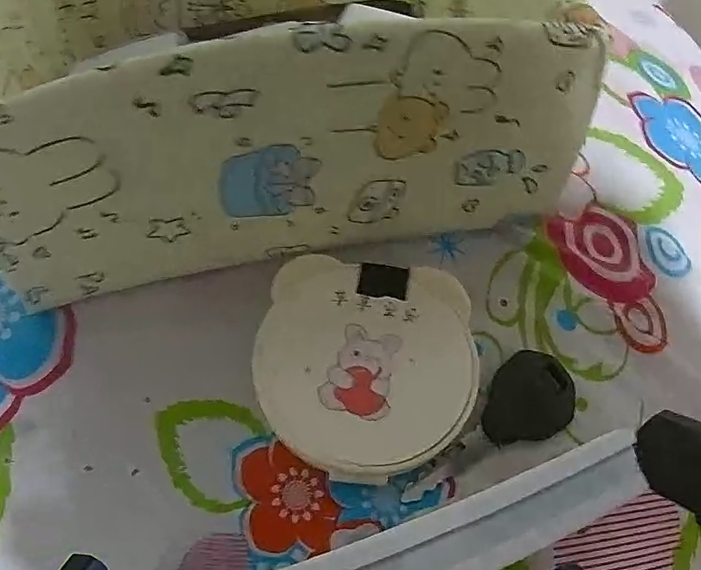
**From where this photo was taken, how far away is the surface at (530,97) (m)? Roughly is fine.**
0.14

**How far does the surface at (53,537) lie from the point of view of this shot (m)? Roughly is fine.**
0.14

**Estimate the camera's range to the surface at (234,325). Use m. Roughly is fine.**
0.18

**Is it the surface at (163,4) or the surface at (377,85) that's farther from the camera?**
surface at (163,4)

